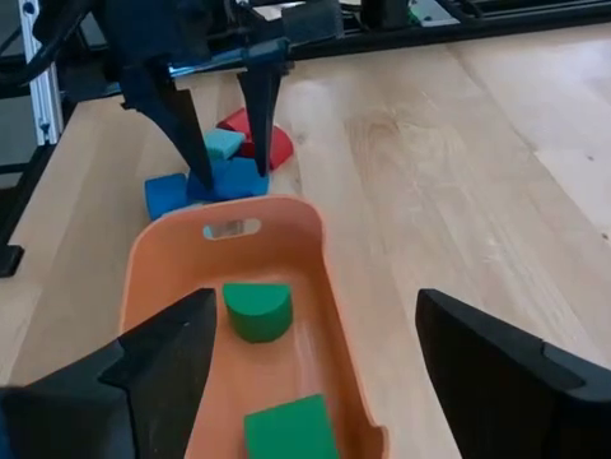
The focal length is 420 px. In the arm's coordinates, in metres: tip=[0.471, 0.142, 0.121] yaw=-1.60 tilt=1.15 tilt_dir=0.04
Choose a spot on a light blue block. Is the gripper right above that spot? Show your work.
Light blue block: pixel (222, 140)
Where the gripper would land: (340, 432)
Error right in the picture ≈ -0.074 m
Error up in the picture ≈ 0.231 m
Picture right, in the arm's axes = (cos(yaw), sin(yaw)) = (cos(-1.60), sin(-1.60)) = (-0.029, -1.000)
Picture up, in the arm's axes = (-sin(yaw), cos(yaw)) = (1.000, -0.029)
Move = error right × picture right + error up × picture up = -0.074 × (-0.029, -1.000) + 0.231 × (1.000, -0.029) = (0.233, 0.067) m
New position = tip + move = (0.471, 0.142) + (0.233, 0.067) = (0.704, 0.209) m
Length of the move = √(0.233² + 0.067²) = 0.242 m
Lined up (within 0.02 m)? 0.242 ≥ 0.02, so no
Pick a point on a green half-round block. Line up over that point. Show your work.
Green half-round block: pixel (259, 301)
Where the gripper would land: (340, 432)
Error right in the picture ≈ -0.037 m
Error up in the picture ≈ 0.066 m
Picture right, in the arm's axes = (cos(yaw), sin(yaw)) = (cos(-1.60), sin(-1.60)) = (-0.029, -1.000)
Picture up, in the arm's axes = (-sin(yaw), cos(yaw)) = (1.000, -0.029)
Move = error right × picture right + error up × picture up = -0.037 × (-0.029, -1.000) + 0.066 × (1.000, -0.029) = (0.067, 0.035) m
New position = tip + move = (0.471, 0.142) + (0.067, 0.035) = (0.538, 0.177) m
Length of the move = √(0.067² + 0.035²) = 0.076 m
Lined up before moving (within 0.02 m)? 0.076 ≥ 0.02, so no
